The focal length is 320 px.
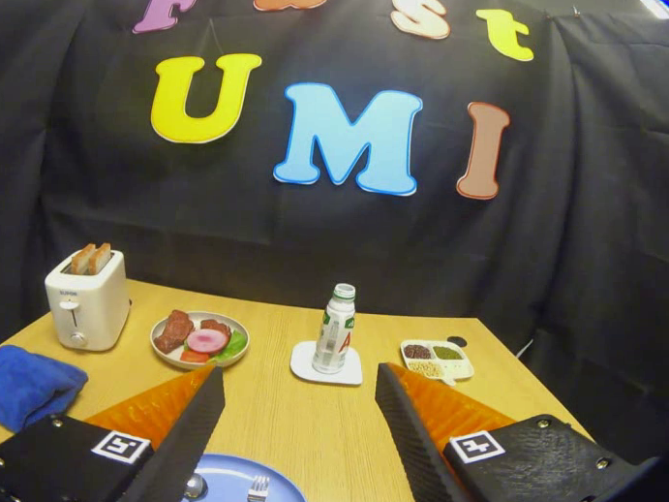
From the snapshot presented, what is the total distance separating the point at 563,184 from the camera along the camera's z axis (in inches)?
24.12

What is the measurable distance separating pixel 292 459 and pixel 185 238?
52.7cm

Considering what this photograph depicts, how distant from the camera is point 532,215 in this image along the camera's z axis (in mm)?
626

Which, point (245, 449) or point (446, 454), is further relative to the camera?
point (245, 449)

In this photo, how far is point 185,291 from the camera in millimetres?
650

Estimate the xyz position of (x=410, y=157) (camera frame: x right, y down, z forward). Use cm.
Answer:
(15.4, -21.3, 59.9)

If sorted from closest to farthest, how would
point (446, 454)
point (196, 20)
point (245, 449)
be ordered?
1. point (446, 454)
2. point (245, 449)
3. point (196, 20)

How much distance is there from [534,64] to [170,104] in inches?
34.65

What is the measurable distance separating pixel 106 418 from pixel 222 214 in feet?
1.903

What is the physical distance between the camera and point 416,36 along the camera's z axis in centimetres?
52.3

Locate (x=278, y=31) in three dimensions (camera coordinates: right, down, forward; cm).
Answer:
(-10.2, -51.7, 49.5)

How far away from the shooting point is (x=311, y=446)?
1.045 feet

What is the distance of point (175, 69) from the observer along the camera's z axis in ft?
1.668

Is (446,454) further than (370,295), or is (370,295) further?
(370,295)

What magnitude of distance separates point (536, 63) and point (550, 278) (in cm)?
63.3

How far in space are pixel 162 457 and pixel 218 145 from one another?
623mm

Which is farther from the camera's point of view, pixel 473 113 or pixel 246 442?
pixel 473 113

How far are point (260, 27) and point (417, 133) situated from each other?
41.8 centimetres

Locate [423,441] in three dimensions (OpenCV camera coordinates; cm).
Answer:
(2.7, 6.2, 7.2)

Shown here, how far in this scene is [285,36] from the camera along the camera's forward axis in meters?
0.500

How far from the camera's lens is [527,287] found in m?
0.679

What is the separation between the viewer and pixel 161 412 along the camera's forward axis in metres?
0.086

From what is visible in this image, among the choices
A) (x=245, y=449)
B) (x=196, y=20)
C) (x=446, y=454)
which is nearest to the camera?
(x=446, y=454)
